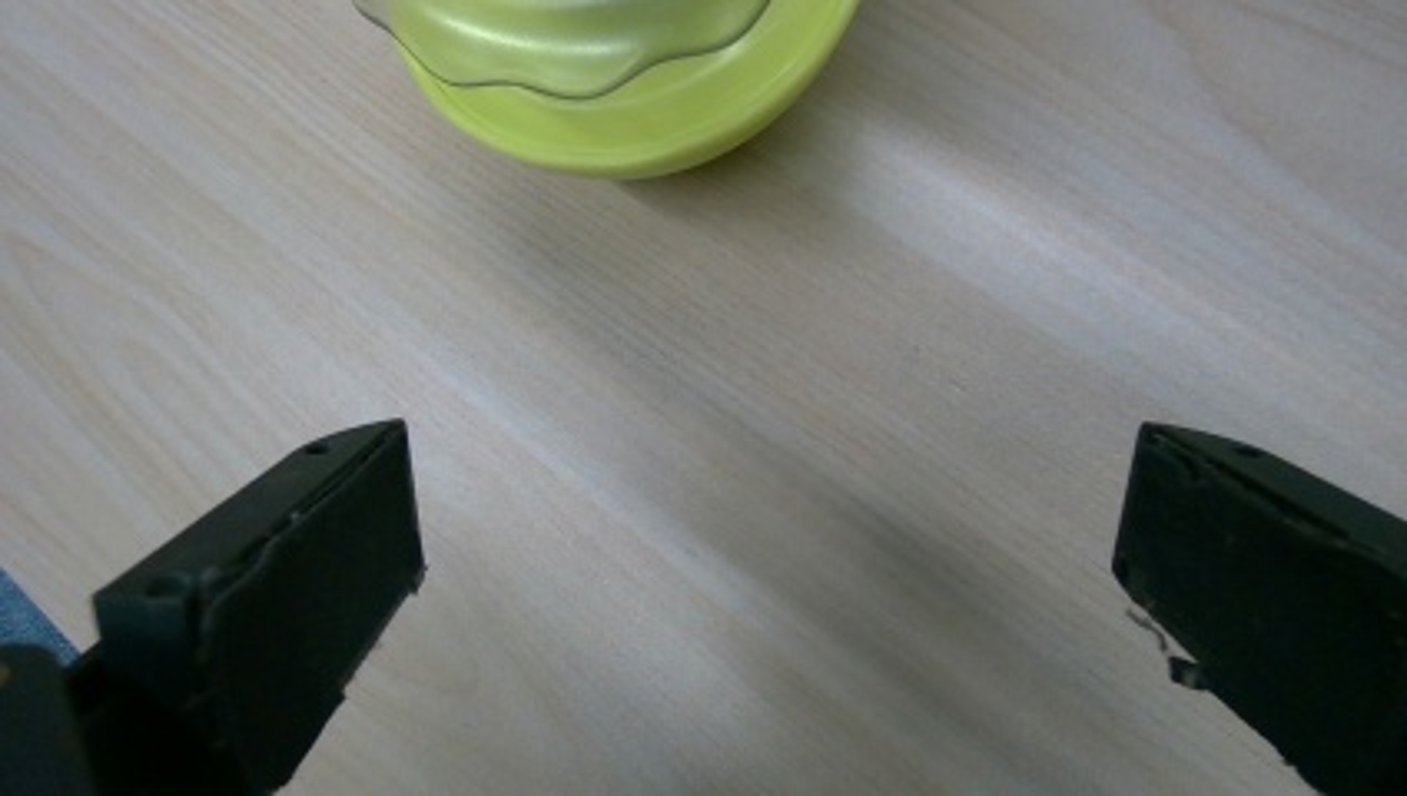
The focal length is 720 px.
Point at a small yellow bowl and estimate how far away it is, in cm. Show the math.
Location: (701, 101)
Endpoints: (451, 121), (813, 76)
Apparent size = sqrt((813 - 451)^2 + (121 - 76)^2) = 365 px
True size: about 6.0 cm
Distance from the camera = focal length * true size / apparent size = 720 * 6.0 / 365 = 11.8 cm
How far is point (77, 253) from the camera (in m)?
0.188
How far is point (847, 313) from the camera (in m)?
0.147
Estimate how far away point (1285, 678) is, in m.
0.066
